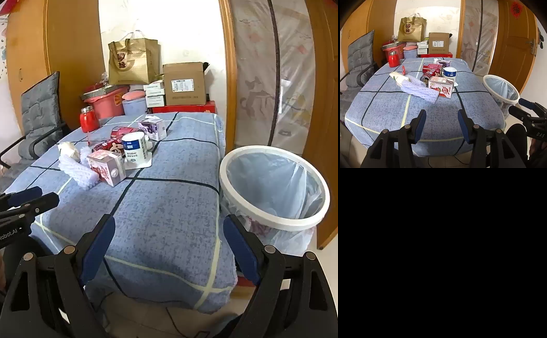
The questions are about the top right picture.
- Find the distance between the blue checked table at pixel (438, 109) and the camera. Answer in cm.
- 20.5 centimetres
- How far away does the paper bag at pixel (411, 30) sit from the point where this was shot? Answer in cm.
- 63.0 centimetres
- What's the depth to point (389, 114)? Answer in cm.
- 17.4 centimetres
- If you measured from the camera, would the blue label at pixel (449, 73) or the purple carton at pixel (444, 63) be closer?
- the blue label
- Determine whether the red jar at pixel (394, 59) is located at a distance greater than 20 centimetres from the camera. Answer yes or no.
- yes
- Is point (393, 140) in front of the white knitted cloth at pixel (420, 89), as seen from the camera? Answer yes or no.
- yes
